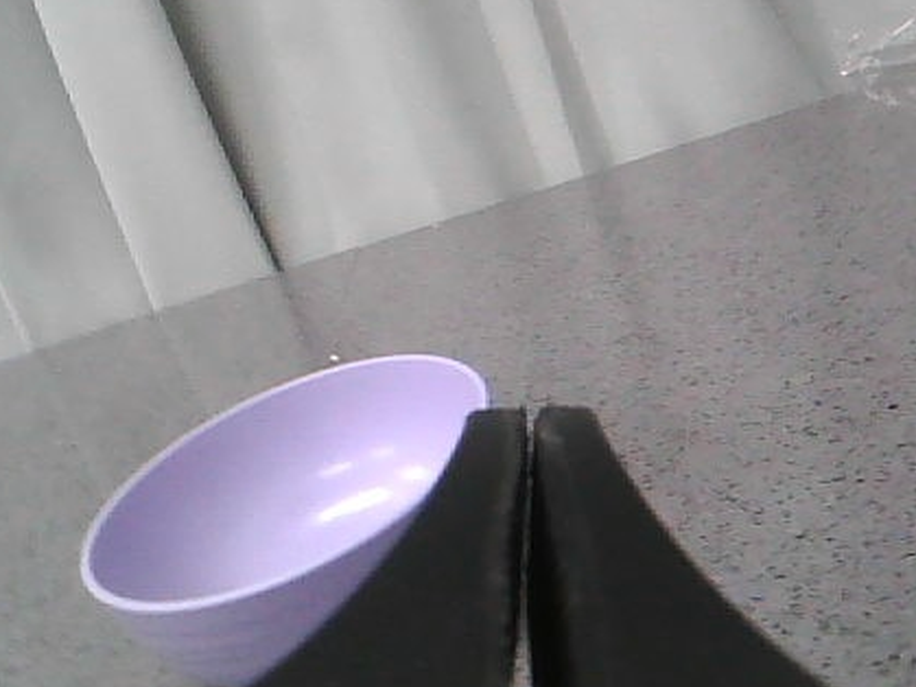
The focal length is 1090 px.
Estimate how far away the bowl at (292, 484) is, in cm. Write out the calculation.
Actual size ≈ 13.0 cm
Edges: (138, 639), (422, 354)
Apparent size = √((422 − 138)² + (639 − 354)²) = 402 px
Depth = focal length × actual size ÷ apparent size = 1090 × 13.0 ÷ 402 = 35.2 cm
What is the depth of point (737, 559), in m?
0.327
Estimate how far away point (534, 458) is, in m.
0.103
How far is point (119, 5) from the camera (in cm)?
72.8
